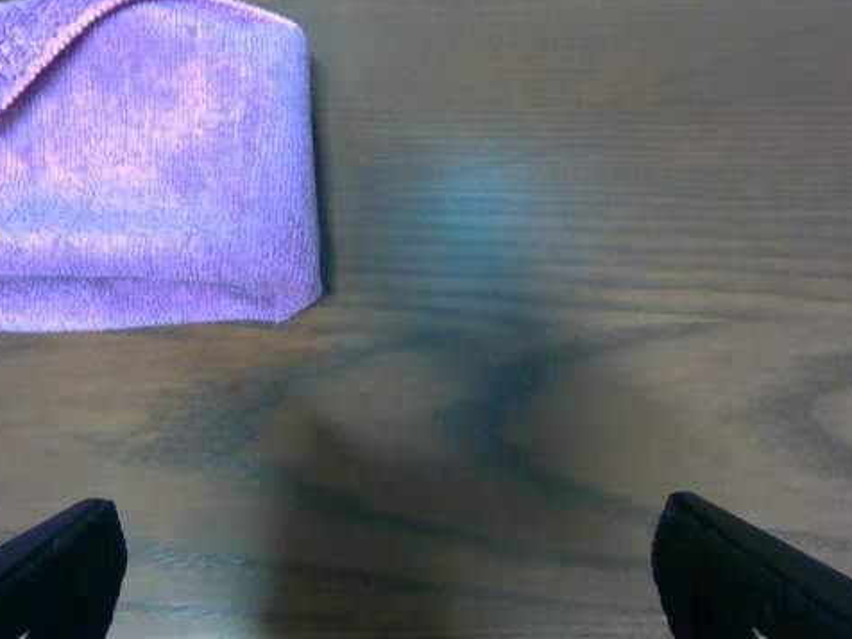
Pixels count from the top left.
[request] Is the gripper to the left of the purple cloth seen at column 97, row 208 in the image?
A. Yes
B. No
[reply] B
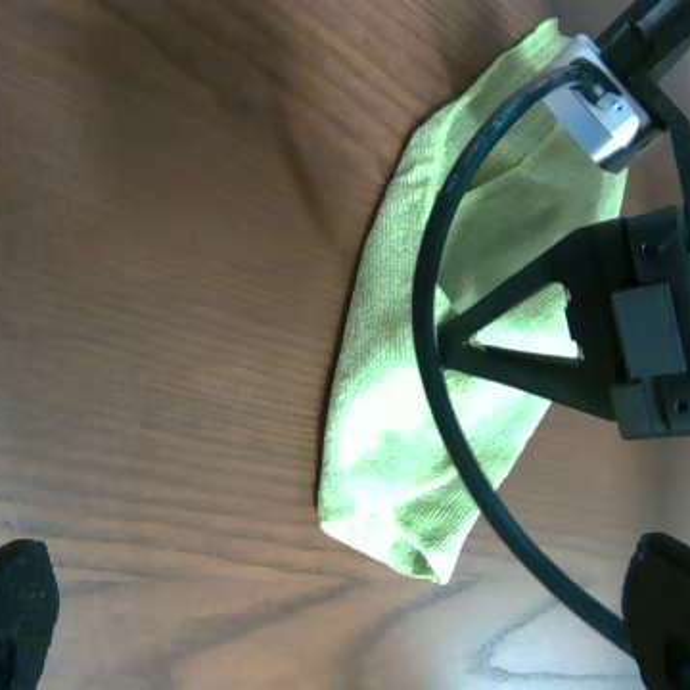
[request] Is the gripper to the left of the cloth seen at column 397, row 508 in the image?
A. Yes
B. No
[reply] A
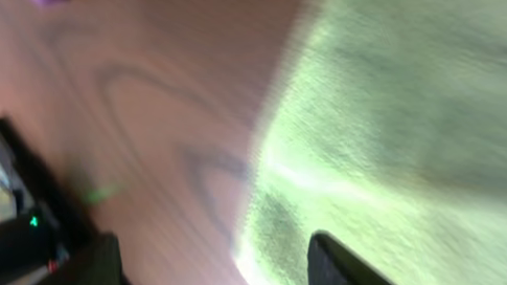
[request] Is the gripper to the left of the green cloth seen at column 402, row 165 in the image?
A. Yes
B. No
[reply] A
